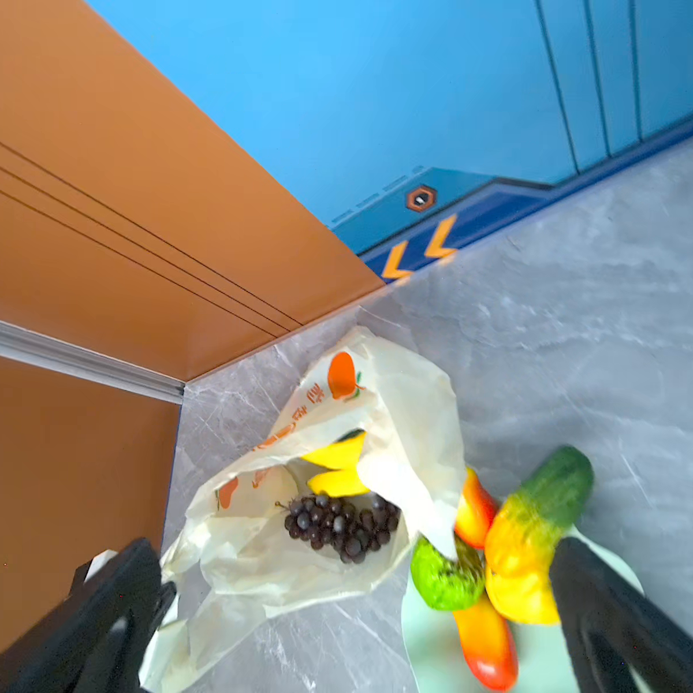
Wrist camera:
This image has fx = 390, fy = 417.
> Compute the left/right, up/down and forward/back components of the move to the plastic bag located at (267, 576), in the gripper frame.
Left by 0.100 m, then down by 0.334 m, then forward by 0.216 m
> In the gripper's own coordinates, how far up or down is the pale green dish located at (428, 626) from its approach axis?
Down by 0.352 m
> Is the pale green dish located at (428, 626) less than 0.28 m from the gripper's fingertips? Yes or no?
No
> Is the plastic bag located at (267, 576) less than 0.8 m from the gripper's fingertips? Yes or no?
Yes
